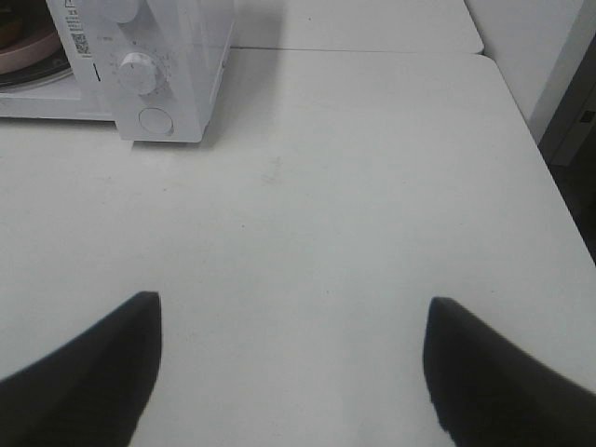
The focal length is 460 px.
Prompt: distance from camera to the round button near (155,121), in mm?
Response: ~508 millimeters.

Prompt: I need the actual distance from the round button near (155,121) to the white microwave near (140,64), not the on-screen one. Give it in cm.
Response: ~7.8 centimeters.

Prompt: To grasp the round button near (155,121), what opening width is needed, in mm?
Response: ~36 millimeters.

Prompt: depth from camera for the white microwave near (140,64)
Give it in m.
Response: ~0.443 meters.

